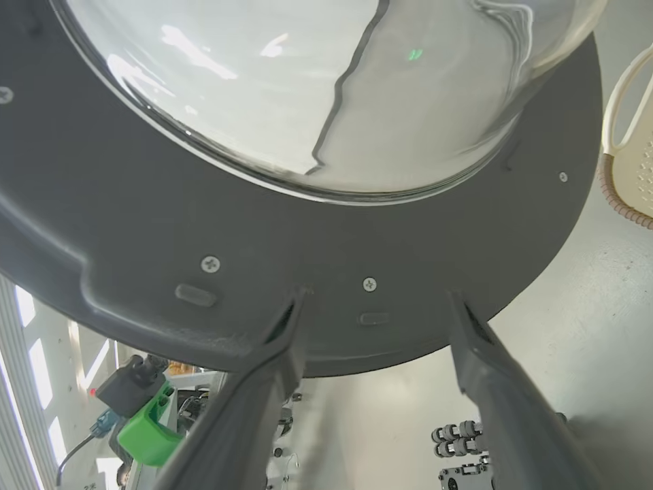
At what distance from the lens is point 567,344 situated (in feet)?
1.545

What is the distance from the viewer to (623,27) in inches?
18.29

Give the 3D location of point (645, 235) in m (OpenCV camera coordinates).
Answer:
(0.424, -0.013, 0.390)

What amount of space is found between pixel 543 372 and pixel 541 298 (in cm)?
12.2

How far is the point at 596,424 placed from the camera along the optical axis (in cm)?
40.5

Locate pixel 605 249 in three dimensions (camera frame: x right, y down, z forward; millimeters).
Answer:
(407, 7, 442)

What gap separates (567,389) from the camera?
1.503ft

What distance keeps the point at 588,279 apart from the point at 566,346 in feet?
0.355

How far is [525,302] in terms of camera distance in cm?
57.0

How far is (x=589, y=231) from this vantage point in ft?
1.553

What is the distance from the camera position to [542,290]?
0.540 meters

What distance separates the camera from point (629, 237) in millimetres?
411

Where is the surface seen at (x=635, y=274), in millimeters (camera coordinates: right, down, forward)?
(412, 40, 395)

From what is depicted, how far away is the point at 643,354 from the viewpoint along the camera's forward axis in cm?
36.7

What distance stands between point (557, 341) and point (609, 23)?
1.782ft
